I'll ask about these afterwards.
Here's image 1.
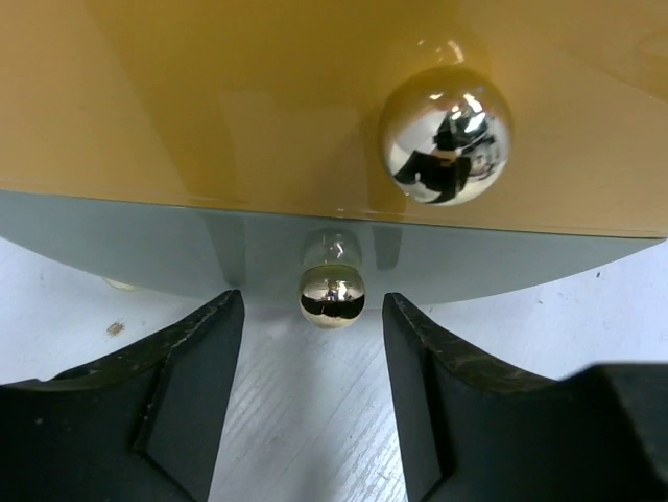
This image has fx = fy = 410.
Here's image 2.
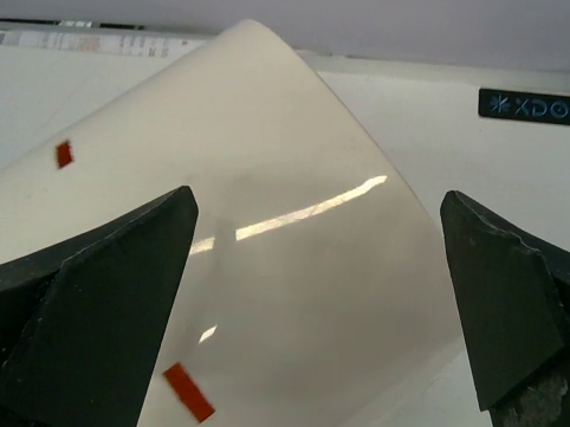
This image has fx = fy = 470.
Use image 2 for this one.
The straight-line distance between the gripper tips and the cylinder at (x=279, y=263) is 3.4 centimeters.
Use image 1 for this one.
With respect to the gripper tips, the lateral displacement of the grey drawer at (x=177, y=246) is 3.5 centimeters to the left.
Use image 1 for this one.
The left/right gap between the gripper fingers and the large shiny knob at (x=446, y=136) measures 2.4 centimeters to the right.
